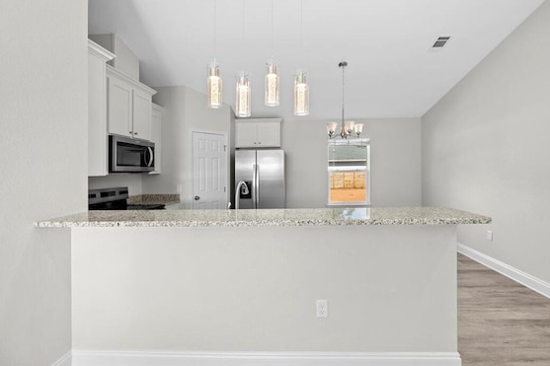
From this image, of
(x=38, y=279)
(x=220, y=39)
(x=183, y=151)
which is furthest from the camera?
(x=183, y=151)

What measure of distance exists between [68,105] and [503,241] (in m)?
4.41

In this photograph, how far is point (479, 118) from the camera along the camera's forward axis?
415cm

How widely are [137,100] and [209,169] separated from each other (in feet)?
5.15

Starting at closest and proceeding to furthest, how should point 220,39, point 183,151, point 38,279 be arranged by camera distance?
point 38,279 → point 220,39 → point 183,151

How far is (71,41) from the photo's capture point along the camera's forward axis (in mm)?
2003

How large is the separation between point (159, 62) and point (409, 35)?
2.87 meters

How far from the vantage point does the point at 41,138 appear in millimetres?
1784

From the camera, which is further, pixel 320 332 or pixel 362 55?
pixel 362 55

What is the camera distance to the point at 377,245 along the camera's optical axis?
193 centimetres

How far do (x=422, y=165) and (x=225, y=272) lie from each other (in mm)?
5028

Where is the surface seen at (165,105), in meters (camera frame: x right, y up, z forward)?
(-1.48, 1.06, 4.52)

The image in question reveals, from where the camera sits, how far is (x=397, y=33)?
3.48 m

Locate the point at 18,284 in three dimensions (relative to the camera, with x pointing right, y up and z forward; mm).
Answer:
(-1265, -501, 1687)

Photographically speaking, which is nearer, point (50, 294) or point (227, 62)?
point (50, 294)

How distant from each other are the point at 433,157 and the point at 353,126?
2252 mm

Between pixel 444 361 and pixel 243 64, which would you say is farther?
pixel 243 64

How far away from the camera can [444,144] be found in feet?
16.6

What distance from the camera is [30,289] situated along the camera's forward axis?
176 cm

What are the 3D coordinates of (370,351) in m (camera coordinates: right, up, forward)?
(0.57, -0.99, 1.94)

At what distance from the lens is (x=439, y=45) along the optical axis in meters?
3.71

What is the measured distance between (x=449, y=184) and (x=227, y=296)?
165 inches

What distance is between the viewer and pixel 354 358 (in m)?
1.94
